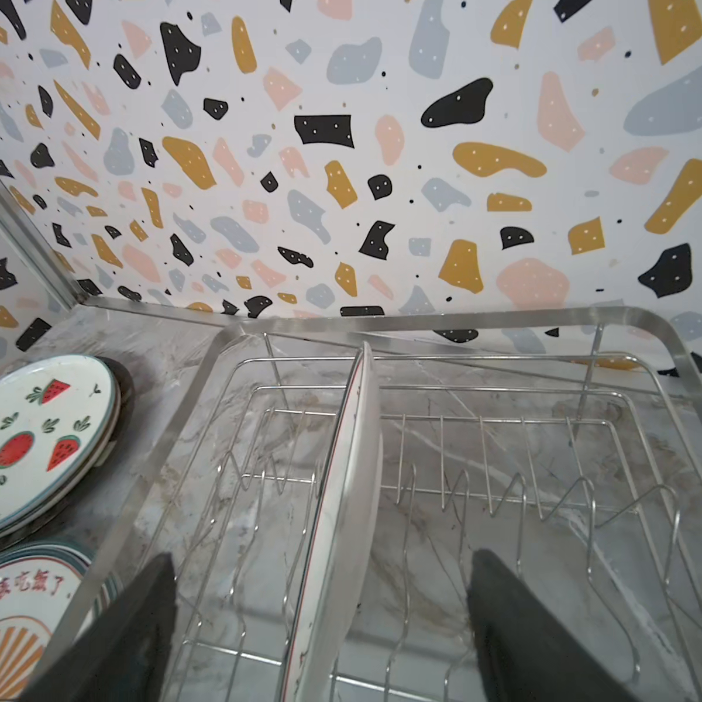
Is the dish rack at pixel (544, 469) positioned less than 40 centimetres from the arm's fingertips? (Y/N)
Y
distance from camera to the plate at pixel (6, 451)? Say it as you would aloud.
forty centimetres
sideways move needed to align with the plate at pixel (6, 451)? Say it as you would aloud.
left thirty-two centimetres
